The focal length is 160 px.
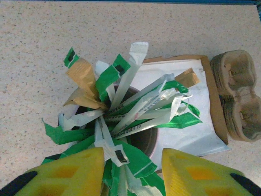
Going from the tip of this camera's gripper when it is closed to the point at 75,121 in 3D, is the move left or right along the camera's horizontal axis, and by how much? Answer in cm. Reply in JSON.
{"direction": "left", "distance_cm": 4.0}

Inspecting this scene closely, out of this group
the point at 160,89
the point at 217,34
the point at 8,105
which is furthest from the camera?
the point at 217,34

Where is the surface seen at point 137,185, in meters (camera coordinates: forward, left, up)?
(0.098, -0.004, -0.054)

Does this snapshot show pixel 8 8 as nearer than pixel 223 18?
Yes

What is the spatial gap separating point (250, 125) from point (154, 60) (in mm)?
299

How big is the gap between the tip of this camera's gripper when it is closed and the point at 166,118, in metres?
0.055

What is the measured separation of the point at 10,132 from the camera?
272mm

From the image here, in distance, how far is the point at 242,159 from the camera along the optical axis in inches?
17.06

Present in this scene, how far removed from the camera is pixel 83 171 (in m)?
0.064

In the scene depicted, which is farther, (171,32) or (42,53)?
(171,32)

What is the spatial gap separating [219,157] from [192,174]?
1.368 ft

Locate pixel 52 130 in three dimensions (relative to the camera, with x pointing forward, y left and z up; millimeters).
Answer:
(104, 51, -22)

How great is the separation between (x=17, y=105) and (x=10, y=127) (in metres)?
0.039

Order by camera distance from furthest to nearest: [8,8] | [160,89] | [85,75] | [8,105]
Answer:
[8,8] → [8,105] → [160,89] → [85,75]

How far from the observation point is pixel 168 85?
137 mm

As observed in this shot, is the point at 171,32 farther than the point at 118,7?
Yes

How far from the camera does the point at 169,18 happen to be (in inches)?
16.44

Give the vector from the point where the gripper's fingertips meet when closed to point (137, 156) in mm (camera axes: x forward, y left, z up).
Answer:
(12, -3, -5)

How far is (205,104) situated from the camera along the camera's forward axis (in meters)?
0.370

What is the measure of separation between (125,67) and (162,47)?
31.7cm

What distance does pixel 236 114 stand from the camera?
352mm

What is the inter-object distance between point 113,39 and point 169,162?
1.086ft

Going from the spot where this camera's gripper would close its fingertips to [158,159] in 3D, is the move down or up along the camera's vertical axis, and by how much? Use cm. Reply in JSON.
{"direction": "down", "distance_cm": 8.8}

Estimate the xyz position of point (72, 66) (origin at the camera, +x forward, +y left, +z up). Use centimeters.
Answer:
(9.5, 3.5, 1.9)

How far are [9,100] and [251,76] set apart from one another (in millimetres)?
522

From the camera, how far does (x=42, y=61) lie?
11.93 inches

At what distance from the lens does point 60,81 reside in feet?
1.014
